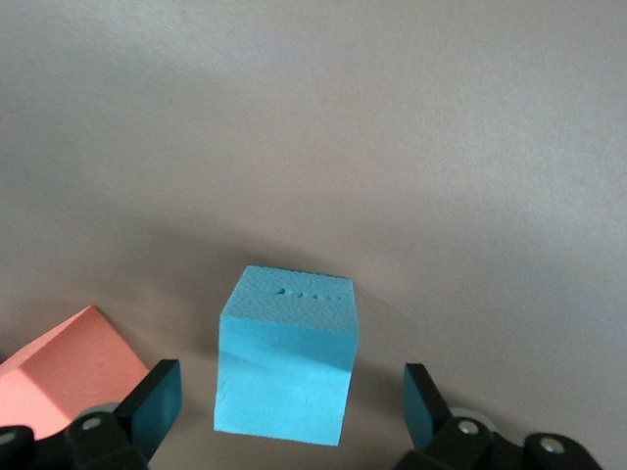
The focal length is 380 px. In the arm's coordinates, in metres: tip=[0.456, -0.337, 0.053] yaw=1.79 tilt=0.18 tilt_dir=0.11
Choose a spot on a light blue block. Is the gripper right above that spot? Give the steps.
Light blue block: pixel (286, 354)
Where the gripper would land: (292, 381)
Offset right in the picture ≈ -0.002 m
Offset up in the picture ≈ 0.014 m
Picture right, in the arm's axes = (cos(yaw), sin(yaw)) = (cos(1.79), sin(1.79)) = (-0.217, 0.976)
Picture up, in the arm's axes = (-sin(yaw), cos(yaw)) = (-0.976, -0.217)
Move = offset right · picture right + offset up · picture up = -0.002 · (-0.217, 0.976) + 0.014 · (-0.976, -0.217) = (-0.013, -0.005) m
Target = tip + move = (0.456, -0.337) + (-0.013, -0.005) = (0.443, -0.342) m
Distance to move = √((-0.013)² + (-0.005)²) = 0.014 m
Lined up (within 0.02 m)? 0.014 < 0.02, so yes
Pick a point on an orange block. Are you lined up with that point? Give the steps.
Orange block: pixel (60, 371)
Where the gripper would land: (292, 381)
Offset right in the picture ≈ -0.114 m
Offset up in the picture ≈ -0.003 m
Picture right, in the arm's axes = (cos(yaw), sin(yaw)) = (cos(1.79), sin(1.79)) = (-0.217, 0.976)
Picture up, in the arm's axes = (-sin(yaw), cos(yaw)) = (-0.976, -0.217)
Move = offset right · picture right + offset up · picture up = -0.114 · (-0.217, 0.976) + (-0.003) · (-0.976, -0.217) = (0.028, -0.111) m
Target = tip + move = (0.456, -0.337) + (0.028, -0.111) = (0.484, -0.448) m
Distance to move = √(0.028² + (-0.111)²) = 0.114 m
Lined up (within 0.02 m)? 0.114 ≥ 0.02, so no
